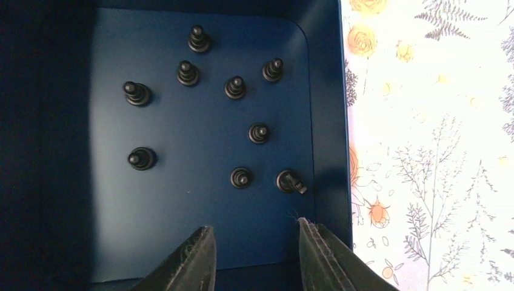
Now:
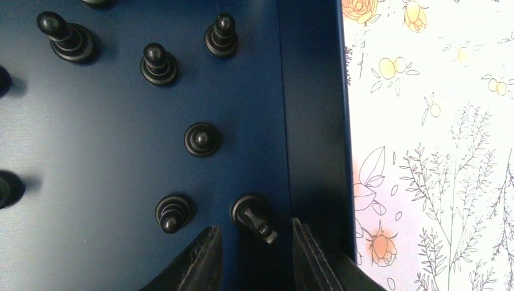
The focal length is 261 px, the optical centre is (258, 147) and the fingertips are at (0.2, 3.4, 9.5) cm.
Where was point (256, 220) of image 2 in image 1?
[293, 180]
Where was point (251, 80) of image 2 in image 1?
[290, 97]
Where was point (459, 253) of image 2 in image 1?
[439, 224]
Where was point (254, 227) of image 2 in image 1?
[292, 184]
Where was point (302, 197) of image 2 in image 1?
[321, 173]
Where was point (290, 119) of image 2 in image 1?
[315, 121]
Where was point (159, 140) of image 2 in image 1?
[234, 134]
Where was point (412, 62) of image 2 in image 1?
[402, 84]
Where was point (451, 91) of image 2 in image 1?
[433, 105]
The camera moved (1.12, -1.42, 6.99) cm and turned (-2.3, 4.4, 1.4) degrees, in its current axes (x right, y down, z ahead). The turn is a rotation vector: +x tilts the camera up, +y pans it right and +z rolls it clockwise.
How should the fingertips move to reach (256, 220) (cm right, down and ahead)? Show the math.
Same point in image 1: (293, 180)
Lens distortion: small
With the camera's turn undone = (293, 180) rotated by (2.3, -4.4, -1.4) degrees = (273, 169)
Parallax in y = 169 - 220 = -51 px
Pixels from centre = 169 - 147 = 22 px
Depth = (focal length * move down - pixels from centre * move ahead) / parallax = (261 * (-1.42) - 22 * 6.99) / (-51) = (-370.62 - 153.78) / (-51) = -524.4 / (-51) = 10.3 cm
Right of the camera = (x - centre x) * depth / focal length = (256 - 258) * 10.3 / 261 = -0.1 cm
Down from the camera = (y - centre y) * depth / focal length = (220 - 147) * 10.3 / 261 = 2.9 cm
Offset = (right, down, depth) - fingertips = (-0.1, 2.9, 10.3) - (0.2, 3.4, 9.5) = (-0.3, -0.5, 0.8) cm
Between the fingers? maybe
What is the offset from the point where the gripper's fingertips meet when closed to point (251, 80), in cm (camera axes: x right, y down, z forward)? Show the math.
Same point in image 1: (290, 97)
Lens distortion: small
With the camera's turn undone = (290, 97) rotated by (2.3, -4.4, -1.4) degrees = (269, 86)
Parallax in x = 269 - 251 = 18 px
Pixels from centre = 269 - 258 = 11 px
Depth = (focal length * move right - pixels from centre * move ahead) / parallax = (261 * 1.12 - 11 * 6.99) / 18 = (292.32 - 76.89) / 18 = 215.43 / 18 = 12.0 cm
Right of the camera = (x - centre x) * depth / focal length = (251 - 258) * 12.0 / 261 = -0.3 cm
Down from the camera = (y - centre y) * depth / focal length = (80 - 147) * 12.0 / 261 = -3.1 cm
Offset = (right, down, depth) - fingertips = (-0.3, -3.1, 12.0) - (0.2, 3.4, 9.5) = (-0.5, -6.5, 2.5) cm
Between the fingers? no
